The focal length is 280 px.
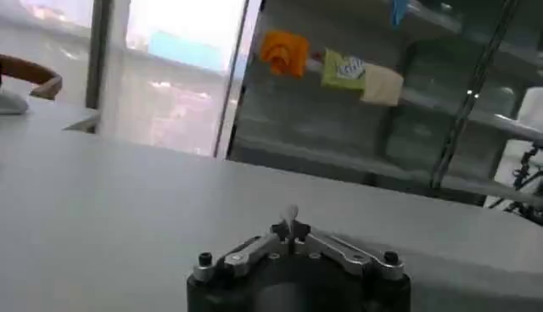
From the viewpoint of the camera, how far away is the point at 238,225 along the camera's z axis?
34.8 cm

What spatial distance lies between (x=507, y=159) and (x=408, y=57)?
46.96 inches

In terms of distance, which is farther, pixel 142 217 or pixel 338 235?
pixel 338 235

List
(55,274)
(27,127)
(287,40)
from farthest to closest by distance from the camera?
1. (287,40)
2. (27,127)
3. (55,274)

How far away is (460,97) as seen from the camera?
1.272m

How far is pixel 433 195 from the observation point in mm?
1295

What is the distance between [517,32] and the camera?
1.491m

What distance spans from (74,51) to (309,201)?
1.600 metres

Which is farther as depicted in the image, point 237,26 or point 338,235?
point 237,26

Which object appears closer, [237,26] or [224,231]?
[224,231]

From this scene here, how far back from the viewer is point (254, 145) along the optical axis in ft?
3.716

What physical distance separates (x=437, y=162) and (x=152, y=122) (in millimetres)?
1499

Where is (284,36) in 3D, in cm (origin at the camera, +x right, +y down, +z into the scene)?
(4.6, -46.6, 105.2)

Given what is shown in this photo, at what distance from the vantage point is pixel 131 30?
4.811 feet

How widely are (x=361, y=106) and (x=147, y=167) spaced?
4.593 ft

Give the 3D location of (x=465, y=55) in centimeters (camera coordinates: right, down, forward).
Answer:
(90.4, -48.7, 129.9)

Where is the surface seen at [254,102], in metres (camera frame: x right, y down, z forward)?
(-0.091, -0.301, 1.471)

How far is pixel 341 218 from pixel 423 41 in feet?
4.728

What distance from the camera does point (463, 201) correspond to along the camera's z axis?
1974mm

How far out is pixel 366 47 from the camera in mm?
1535

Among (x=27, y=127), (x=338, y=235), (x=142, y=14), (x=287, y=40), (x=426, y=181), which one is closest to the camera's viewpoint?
(x=338, y=235)

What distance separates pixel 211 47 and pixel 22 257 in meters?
1.506

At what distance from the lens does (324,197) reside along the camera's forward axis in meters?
0.534
